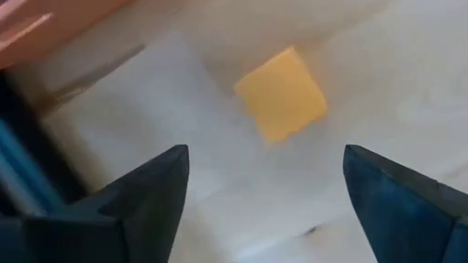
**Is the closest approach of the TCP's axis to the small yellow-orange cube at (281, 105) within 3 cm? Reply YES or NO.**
YES

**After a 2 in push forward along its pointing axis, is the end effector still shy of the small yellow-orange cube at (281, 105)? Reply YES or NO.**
NO

